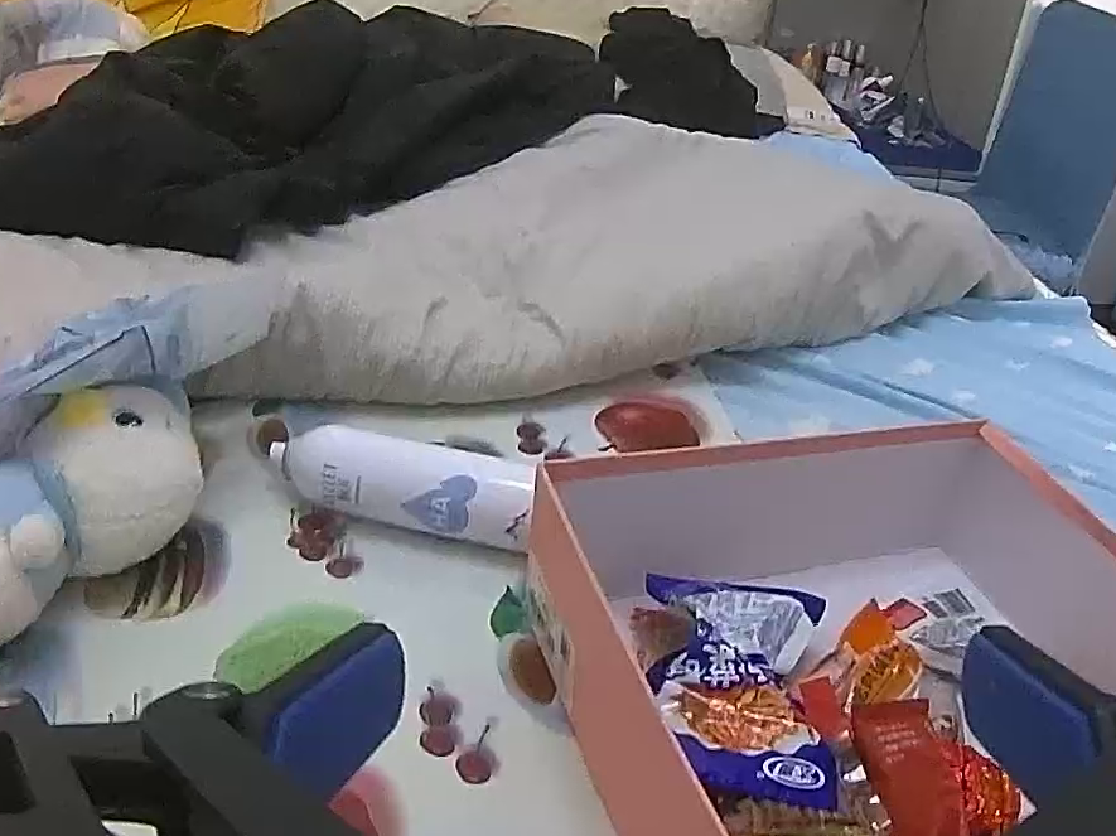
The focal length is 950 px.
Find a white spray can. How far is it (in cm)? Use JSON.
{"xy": [411, 483], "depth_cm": 60.3}
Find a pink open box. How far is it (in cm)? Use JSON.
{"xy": [1105, 534], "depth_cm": 56.5}
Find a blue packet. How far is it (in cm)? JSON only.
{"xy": [752, 737], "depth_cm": 47.4}
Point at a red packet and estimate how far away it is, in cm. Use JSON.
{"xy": [909, 781], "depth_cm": 47.1}
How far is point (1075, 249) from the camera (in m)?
1.886
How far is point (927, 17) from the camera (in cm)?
218.6
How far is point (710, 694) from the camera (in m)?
0.491
